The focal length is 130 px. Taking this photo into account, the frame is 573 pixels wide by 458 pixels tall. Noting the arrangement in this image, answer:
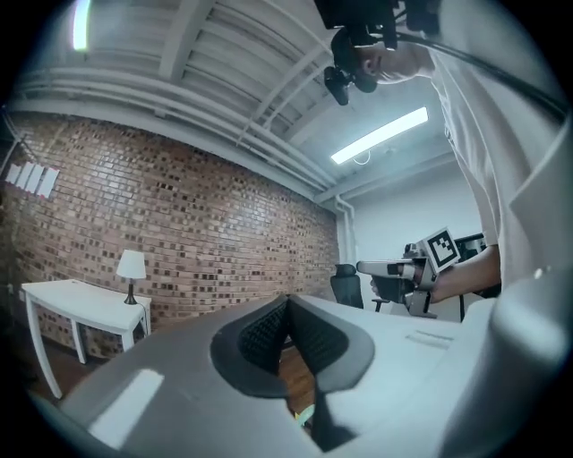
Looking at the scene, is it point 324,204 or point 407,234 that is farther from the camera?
point 324,204

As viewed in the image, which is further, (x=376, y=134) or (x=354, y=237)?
(x=354, y=237)

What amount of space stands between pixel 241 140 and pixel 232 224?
40.74 inches

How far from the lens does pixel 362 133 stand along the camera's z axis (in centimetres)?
157.0

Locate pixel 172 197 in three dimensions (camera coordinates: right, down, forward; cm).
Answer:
(-110.1, -30.9, 105.6)

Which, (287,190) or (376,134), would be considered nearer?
(376,134)

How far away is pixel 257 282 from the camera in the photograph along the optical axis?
1.480 meters

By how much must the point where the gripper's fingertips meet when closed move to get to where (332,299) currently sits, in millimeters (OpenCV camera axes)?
(884, 1306, 2250)

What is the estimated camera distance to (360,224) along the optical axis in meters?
2.498

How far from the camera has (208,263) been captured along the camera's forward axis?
46.55 inches

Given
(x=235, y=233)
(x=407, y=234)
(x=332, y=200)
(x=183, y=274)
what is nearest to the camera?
(x=183, y=274)

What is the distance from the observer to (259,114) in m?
1.229

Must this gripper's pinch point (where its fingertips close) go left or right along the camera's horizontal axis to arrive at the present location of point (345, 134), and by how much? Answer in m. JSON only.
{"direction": "right", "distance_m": 0.848}

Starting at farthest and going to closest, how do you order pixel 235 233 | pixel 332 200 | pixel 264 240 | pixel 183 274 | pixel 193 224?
pixel 332 200 → pixel 264 240 → pixel 235 233 → pixel 193 224 → pixel 183 274

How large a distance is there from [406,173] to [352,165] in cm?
95.7

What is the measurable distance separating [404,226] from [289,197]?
205.7cm

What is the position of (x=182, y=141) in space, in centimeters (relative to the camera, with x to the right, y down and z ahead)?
(-119.0, -100.2, 115.0)

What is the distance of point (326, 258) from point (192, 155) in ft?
8.553

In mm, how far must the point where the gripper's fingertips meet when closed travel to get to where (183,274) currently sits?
1347

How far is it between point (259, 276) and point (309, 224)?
126.8 cm

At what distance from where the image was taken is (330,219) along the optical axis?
112.99 inches

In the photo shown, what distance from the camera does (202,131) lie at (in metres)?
1.316

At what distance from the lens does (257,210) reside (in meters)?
1.687

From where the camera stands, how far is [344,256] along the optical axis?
2.707m

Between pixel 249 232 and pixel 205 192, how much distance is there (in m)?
0.657

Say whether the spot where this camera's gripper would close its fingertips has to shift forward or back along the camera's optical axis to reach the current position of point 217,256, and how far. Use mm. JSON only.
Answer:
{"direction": "forward", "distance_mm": 1144}

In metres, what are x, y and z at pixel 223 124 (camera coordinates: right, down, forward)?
(-0.678, -1.126, 1.158)
